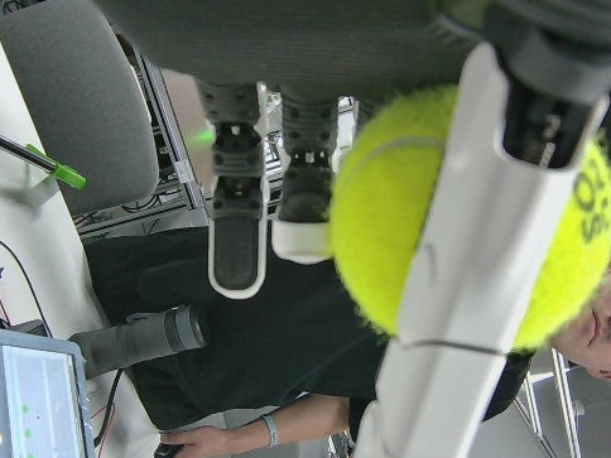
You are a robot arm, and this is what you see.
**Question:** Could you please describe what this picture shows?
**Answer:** A robotic hand with black and white fingers is holding a tennis ball, with a person in dark clothing, a grey chair and a white table in the background.

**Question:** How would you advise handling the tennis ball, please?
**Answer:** Grip it gently but firmly around its middle with the fingers spread so that it doesn't roll away.

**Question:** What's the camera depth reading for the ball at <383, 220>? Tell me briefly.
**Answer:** The ball at <383, 220> appears at a camera distance of 10.8 centimetres.

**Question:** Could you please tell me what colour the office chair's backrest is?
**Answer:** The chair's backrest is grey.

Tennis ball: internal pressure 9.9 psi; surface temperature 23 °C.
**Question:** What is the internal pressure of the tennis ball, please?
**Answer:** 9.9 psi

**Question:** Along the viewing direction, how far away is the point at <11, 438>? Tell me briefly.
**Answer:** Measured from the camera, the point at <11, 438> is 62.1 centimetres away.

